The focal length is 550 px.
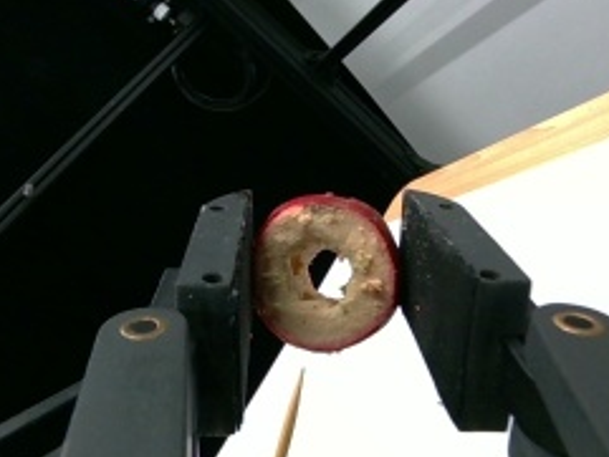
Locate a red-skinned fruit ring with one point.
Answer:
[329,271]

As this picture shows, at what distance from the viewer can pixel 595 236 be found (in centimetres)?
30.2

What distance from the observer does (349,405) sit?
380 mm

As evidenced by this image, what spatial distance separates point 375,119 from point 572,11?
1.751ft

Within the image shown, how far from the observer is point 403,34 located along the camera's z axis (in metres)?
1.574

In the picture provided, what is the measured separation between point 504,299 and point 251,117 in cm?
150.1

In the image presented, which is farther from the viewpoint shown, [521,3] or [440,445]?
[521,3]

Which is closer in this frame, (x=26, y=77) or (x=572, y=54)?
(x=26, y=77)

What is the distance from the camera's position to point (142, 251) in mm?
1317

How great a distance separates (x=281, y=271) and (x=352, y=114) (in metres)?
1.416

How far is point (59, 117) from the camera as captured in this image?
1257 millimetres

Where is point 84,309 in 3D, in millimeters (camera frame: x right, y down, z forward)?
(-498, 183, 1229)

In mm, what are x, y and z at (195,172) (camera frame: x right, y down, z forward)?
(-285, -146, 1419)

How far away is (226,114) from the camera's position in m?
1.488

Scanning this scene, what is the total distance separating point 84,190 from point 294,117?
2.010ft

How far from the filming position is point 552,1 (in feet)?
4.316

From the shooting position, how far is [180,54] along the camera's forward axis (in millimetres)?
1430
